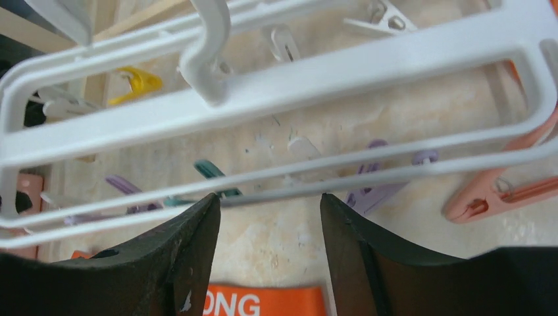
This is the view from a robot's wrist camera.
Prompt: In order to align with the white clothespin seen at (388, 22), should the arm translate left or right? Answer in a sentence.
Response: For the white clothespin seen at (388, 22), it's right.

Prompt: If I wanted my jaws lined up with the pink clothespin seen at (479, 202), how far would I slide sideways? (Unit: inches) Roughly is fine. Tell me briefly.
Response: About 5 in right, I think.

Prompt: What distance separates the pink clothespin seen at (479, 202) from the camera? (Unit: inches) Roughly is fine. Tell me briefly.
Response: 7 in or so.

